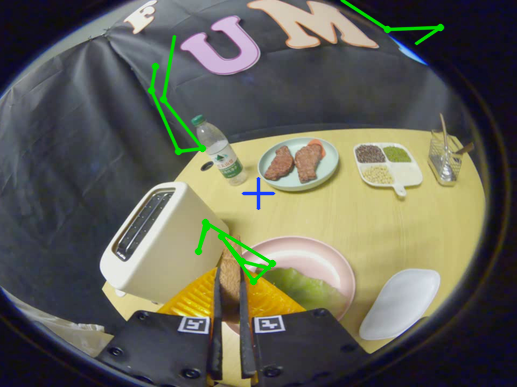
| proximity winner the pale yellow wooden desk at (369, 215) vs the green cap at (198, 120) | pale yellow wooden desk |
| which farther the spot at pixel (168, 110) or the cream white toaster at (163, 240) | spot at pixel (168, 110) |
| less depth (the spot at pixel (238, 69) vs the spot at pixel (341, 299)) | spot at pixel (341, 299) |
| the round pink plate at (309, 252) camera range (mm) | 257 |
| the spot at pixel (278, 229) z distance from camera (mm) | 330 |
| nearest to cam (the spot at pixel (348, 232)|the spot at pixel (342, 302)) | spot at pixel (342, 302) |
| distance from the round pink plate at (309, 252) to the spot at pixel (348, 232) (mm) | 81 |
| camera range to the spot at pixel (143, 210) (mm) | 241 |
